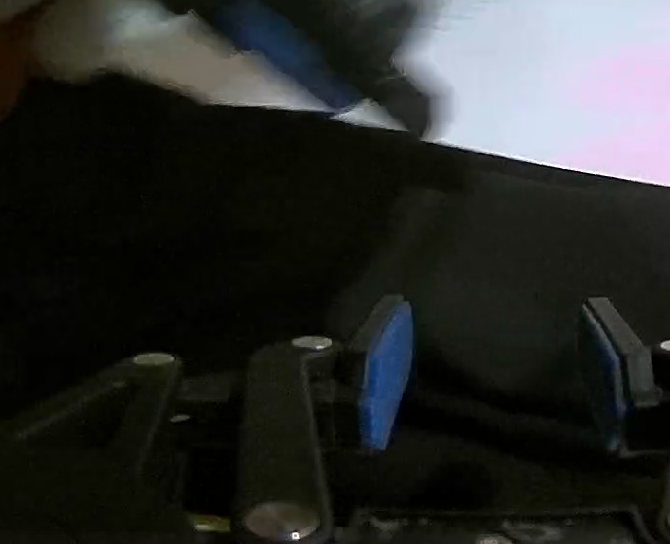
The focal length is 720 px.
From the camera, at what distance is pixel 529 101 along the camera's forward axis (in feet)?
1.099

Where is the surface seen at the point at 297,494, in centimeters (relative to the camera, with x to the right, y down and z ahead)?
(-0.4, 2.1, 6.6)

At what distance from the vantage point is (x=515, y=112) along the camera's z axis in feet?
1.077

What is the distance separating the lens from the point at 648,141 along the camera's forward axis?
29.2cm

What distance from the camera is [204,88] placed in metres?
0.408

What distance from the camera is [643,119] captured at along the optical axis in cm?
30.5

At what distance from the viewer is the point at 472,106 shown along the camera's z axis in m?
0.340

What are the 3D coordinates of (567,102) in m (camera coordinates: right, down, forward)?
(0.110, -0.081, 0.327)

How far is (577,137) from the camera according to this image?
30.3cm

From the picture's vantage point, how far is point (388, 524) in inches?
2.48

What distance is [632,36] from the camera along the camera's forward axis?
369 mm
